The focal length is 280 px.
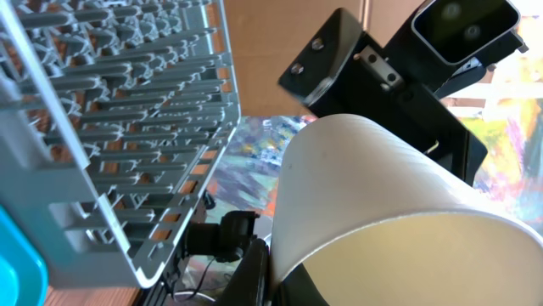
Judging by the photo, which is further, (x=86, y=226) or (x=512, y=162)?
(x=512, y=162)

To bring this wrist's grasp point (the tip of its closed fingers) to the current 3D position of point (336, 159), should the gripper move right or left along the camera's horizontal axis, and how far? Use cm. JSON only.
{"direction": "right", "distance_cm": 2.3}

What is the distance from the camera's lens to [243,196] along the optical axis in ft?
3.972

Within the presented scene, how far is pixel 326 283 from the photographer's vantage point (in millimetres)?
117

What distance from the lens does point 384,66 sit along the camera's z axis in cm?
19.4

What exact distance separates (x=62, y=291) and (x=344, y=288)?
0.340 meters

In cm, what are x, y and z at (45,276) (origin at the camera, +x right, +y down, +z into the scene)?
(-22.4, 12.1, 26.9)

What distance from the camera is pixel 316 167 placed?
97 millimetres

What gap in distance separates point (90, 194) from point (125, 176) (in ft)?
0.218

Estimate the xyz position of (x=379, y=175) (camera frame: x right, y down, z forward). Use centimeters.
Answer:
(3.0, 0.6, 7.7)

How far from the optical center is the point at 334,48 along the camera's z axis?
6.64 inches

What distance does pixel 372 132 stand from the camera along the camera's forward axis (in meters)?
0.112

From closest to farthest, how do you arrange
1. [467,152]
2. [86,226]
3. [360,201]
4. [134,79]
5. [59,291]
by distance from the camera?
[360,201] < [467,152] < [86,226] < [59,291] < [134,79]

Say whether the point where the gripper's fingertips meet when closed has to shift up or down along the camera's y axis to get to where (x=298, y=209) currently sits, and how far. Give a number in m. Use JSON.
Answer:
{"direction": "up", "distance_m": 0.017}

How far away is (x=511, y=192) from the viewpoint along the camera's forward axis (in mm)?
1024

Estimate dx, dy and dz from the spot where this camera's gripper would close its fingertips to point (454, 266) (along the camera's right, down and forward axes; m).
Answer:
(0.067, 0.007, 0.004)

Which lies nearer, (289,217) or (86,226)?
(289,217)

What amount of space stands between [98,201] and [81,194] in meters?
0.014

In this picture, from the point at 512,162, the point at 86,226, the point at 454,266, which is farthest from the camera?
the point at 512,162

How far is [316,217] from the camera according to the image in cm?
7.3

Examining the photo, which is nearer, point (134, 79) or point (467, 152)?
point (467, 152)

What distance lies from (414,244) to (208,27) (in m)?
0.571

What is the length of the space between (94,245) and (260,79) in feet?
2.372

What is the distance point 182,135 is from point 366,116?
1.280 ft

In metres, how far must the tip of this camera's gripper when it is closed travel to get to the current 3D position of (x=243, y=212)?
0.440

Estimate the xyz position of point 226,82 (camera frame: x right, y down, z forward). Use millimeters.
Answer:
(-109, -172, 660)

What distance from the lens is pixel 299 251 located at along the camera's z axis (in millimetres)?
68
